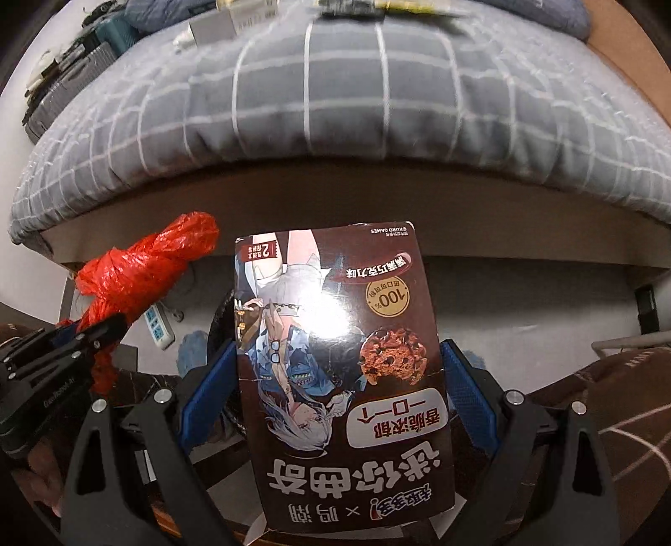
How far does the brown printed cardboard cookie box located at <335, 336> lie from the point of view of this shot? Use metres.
Around 0.101 metres.
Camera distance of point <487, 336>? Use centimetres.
Maybe 53.6 centimetres.
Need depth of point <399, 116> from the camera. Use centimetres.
About 13.0 centimetres from the camera.
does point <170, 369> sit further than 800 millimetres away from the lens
no
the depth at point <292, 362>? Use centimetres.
It's about 9.8 centimetres away.
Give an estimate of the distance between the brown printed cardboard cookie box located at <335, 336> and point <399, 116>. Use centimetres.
It comes to 12.7 centimetres.
